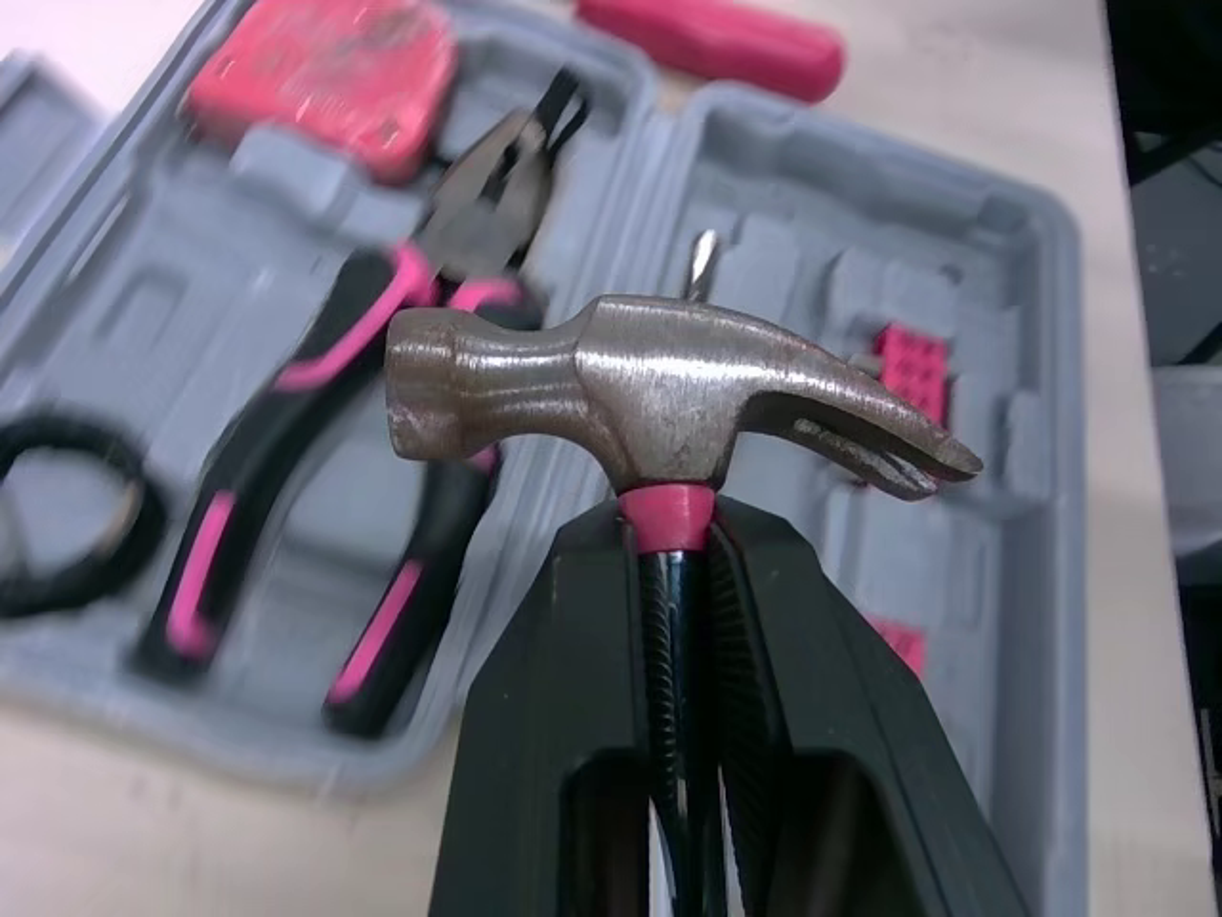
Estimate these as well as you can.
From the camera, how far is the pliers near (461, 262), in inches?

7.4 in

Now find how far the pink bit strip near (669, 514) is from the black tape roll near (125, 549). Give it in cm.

12.1 cm

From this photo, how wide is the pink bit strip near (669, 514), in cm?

1.0 cm

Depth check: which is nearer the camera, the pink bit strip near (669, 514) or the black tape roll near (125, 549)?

the pink bit strip

